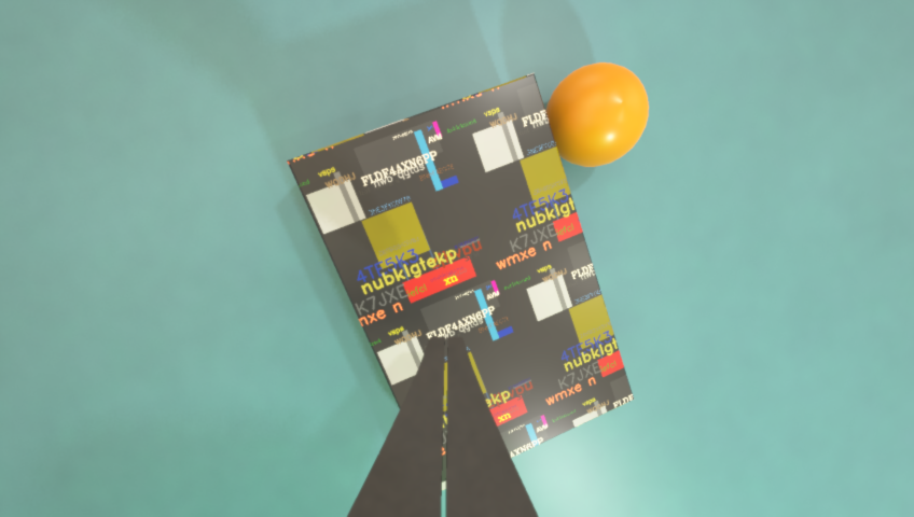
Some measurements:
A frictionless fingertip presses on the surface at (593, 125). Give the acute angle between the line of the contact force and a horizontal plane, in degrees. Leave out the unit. 54
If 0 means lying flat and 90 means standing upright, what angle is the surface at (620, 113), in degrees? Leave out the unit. 9
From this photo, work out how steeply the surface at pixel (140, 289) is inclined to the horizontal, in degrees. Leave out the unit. 0
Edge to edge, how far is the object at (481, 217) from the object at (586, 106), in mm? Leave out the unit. 5
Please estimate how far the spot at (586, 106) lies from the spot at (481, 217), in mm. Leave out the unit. 56
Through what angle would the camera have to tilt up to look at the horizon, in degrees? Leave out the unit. 78
